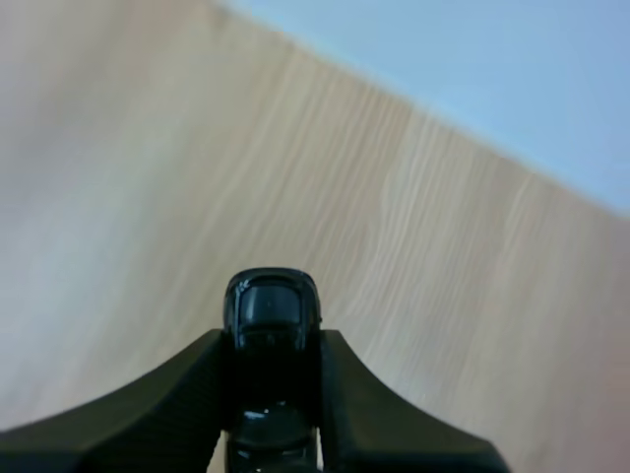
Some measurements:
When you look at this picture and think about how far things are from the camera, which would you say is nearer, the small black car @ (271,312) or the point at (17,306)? the small black car @ (271,312)
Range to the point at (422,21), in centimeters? 21 cm
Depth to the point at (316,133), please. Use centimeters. 23 cm
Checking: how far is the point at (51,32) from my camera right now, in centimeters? 21 cm
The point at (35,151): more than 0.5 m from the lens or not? no
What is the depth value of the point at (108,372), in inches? 7 in
